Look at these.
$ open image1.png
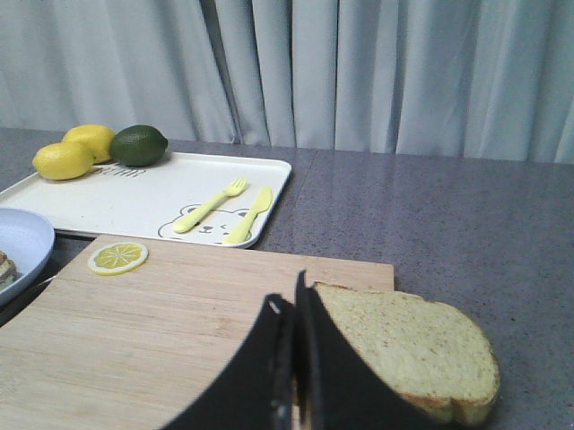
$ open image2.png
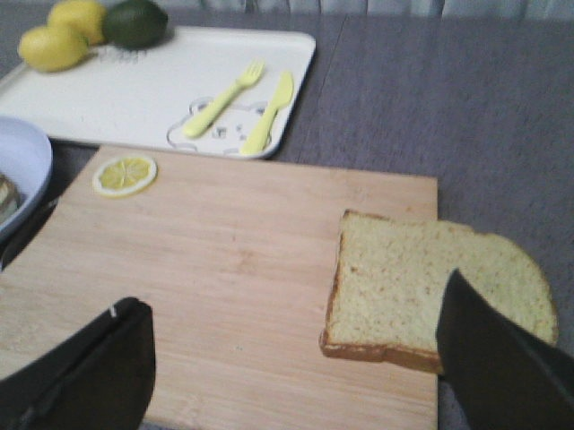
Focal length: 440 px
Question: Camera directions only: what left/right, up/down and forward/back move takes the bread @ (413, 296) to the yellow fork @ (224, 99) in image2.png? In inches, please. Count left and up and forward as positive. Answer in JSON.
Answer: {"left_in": 6.0, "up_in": 7.1, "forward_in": 7.9}

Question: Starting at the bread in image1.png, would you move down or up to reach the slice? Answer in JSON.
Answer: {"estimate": "up"}

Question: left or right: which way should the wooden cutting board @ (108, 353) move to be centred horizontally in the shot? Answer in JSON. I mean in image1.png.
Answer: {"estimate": "right"}

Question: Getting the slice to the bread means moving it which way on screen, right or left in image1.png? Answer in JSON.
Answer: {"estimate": "right"}

